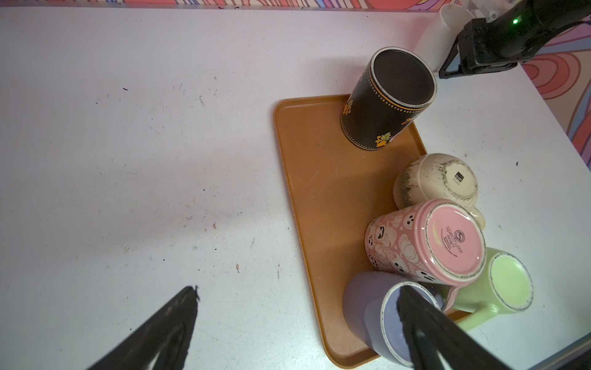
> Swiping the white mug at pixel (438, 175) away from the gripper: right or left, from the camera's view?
Right
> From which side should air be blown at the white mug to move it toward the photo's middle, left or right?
Right
